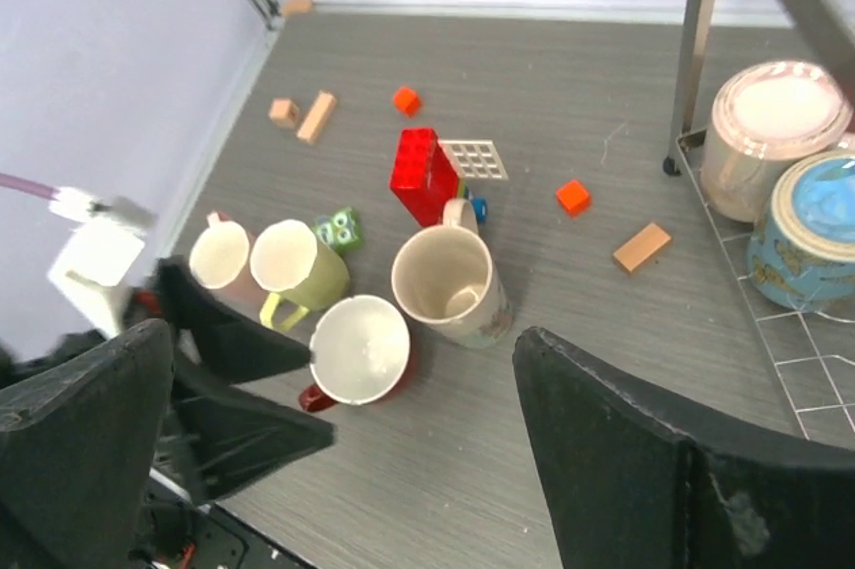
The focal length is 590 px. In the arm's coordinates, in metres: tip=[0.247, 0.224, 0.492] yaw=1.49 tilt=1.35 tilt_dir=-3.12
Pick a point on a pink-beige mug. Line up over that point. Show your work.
Pink-beige mug: pixel (770, 118)
Where the gripper would land: (563, 491)
Error right in the picture ≈ 0.202 m
Error up in the picture ≈ 0.231 m
Picture right, in the arm's axes = (cos(yaw), sin(yaw)) = (cos(1.49), sin(1.49)) = (0.081, 0.997)
Picture up, in the arm's axes = (-sin(yaw), cos(yaw)) = (-0.997, 0.081)
Move = error right × picture right + error up × picture up = 0.202 × (0.081, 0.997) + 0.231 × (-0.997, 0.081) = (-0.214, 0.220) m
Goal = tip + move = (0.247, 0.224) + (-0.214, 0.220) = (0.033, 0.444) m
Length of the move = √((-0.214)² + 0.220²) = 0.307 m
Lined up to begin with (within 0.02 m)? 0.307 ≥ 0.02, so no
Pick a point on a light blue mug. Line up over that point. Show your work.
Light blue mug: pixel (838, 212)
Where the gripper would land: (563, 491)
Error right in the picture ≈ 0.219 m
Error up in the picture ≈ 0.150 m
Picture right, in the arm's axes = (cos(yaw), sin(yaw)) = (cos(1.49), sin(1.49)) = (0.081, 0.997)
Picture up, in the arm's axes = (-sin(yaw), cos(yaw)) = (-0.997, 0.081)
Move = error right × picture right + error up × picture up = 0.219 × (0.081, 0.997) + 0.150 × (-0.997, 0.081) = (-0.132, 0.230) m
Goal = tip + move = (0.247, 0.224) + (-0.132, 0.230) = (0.115, 0.454) m
Length of the move = √((-0.132)² + 0.230²) = 0.265 m
Lined up to begin with (within 0.02 m)? 0.265 ≥ 0.02, so no
